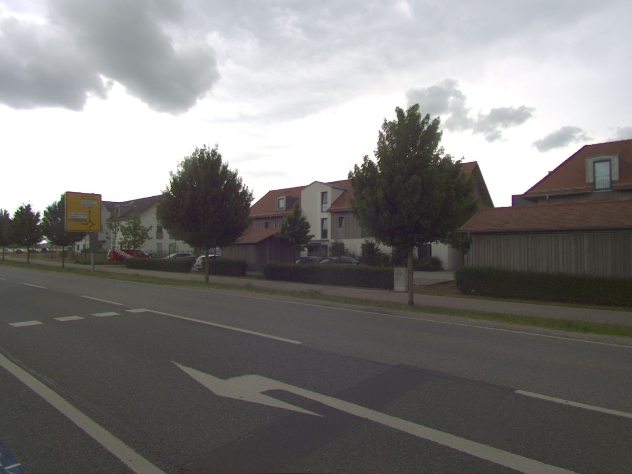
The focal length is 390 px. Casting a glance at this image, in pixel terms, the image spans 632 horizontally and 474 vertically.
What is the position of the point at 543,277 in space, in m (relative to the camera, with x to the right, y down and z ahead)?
(9.11, 1.59, 16.41)

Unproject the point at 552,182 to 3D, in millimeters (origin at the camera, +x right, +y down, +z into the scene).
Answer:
(17775, -4011, 30804)

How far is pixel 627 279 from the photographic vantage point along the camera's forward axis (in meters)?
14.9

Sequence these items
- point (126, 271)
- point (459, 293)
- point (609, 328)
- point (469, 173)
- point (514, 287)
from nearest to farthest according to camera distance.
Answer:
point (609, 328)
point (469, 173)
point (514, 287)
point (459, 293)
point (126, 271)

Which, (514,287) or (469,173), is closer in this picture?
(469,173)

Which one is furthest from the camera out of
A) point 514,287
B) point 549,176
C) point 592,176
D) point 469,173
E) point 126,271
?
point 126,271

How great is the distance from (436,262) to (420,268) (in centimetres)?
143

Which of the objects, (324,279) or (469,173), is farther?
(324,279)

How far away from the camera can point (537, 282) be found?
54.2 ft

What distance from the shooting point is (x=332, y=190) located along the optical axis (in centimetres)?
4336

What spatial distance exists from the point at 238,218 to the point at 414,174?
1042cm

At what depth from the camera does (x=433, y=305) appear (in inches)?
607

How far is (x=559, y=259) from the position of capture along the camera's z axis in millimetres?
16898

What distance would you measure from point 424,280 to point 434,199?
608 inches

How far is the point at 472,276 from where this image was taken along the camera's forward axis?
1798 centimetres

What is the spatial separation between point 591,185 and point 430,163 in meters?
22.3

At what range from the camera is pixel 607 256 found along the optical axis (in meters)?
15.9

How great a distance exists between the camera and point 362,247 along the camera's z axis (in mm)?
38052

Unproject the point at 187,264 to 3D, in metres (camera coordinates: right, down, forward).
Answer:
(-10.95, 2.31, 32.90)

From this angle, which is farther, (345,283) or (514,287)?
(345,283)

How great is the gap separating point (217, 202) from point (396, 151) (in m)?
10.00

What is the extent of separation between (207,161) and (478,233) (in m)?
13.9

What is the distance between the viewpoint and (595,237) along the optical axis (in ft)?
53.1
